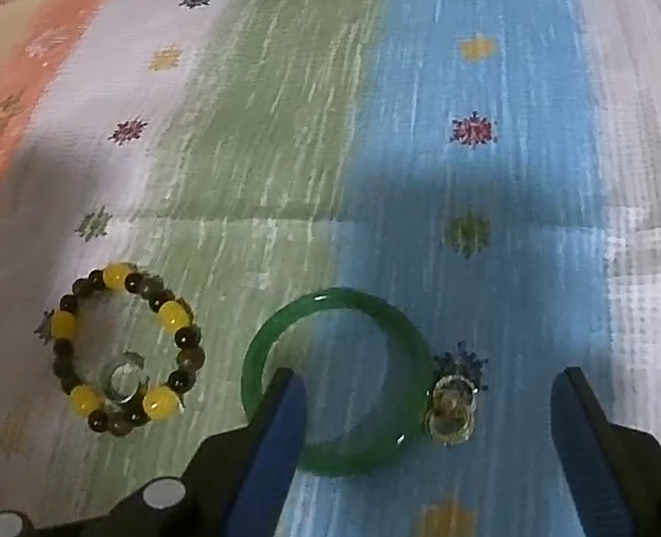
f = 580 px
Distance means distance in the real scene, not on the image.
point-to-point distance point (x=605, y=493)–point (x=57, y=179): 316 millimeters
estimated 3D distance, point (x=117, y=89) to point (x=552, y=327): 286 millimeters
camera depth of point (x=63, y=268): 272 millimeters
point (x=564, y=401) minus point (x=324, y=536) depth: -81 millimeters
